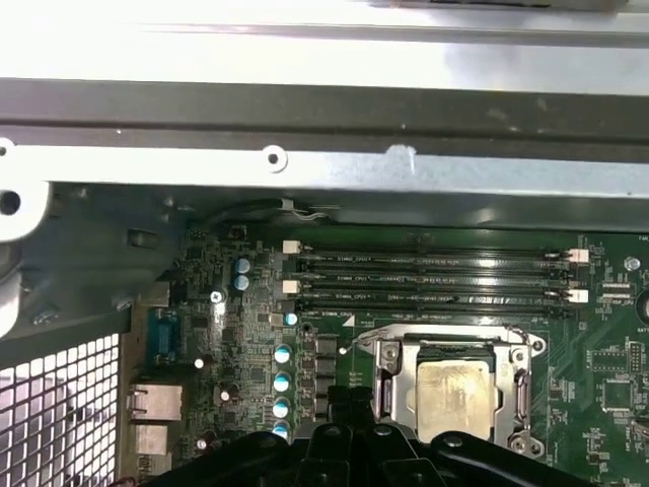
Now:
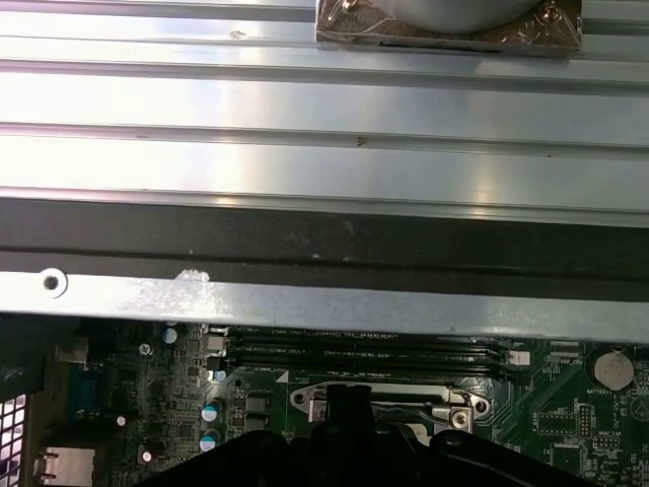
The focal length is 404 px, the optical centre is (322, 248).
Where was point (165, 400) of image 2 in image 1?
[237, 345]
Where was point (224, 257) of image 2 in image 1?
[431, 132]
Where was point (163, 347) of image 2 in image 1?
[234, 295]
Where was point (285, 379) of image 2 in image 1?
[351, 323]
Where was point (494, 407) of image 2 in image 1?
[550, 346]
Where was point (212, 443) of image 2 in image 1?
[285, 384]
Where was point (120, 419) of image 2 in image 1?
[198, 362]
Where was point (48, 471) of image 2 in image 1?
[139, 406]
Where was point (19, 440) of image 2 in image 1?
[115, 376]
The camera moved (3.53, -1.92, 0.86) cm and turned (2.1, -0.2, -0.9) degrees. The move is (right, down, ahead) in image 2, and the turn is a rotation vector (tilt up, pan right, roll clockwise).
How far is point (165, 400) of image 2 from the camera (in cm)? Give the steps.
Match in image 1: (237, 345)
Lens distortion: small
Corrected for the turn = (237, 345) rotated by (-2.1, 0.2, 0.9) degrees = (236, 359)
Parallax in x = 236 - 165 = 71 px
Pixels from centre = 236 - 322 = -86 px
Depth = (focal length × move right - pixels from centre × move ahead) / parallax = (404 × 3.53 - (-86) × 0.86) / 71 = (1426.12 - (-73.96)) / 71 = 1500.08 / 71 = 21.1 cm
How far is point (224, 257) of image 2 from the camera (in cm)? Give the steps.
Match in image 1: (431, 132)
Lens distortion: small
Corrected for the turn = (431, 132) rotated by (-2.1, 0.2, 0.9) degrees = (433, 149)
Parallax in x = 433 - 224 = 209 px
Pixels from centre = 433 - 322 = 111 px
Depth = (focal length × move right - pixels from centre × move ahead) / parallax = (404 × 3.53 - 111 × 0.86) / 209 = (1426.12 - 95.46) / 209 = 1330.66 / 209 = 6.4 cm
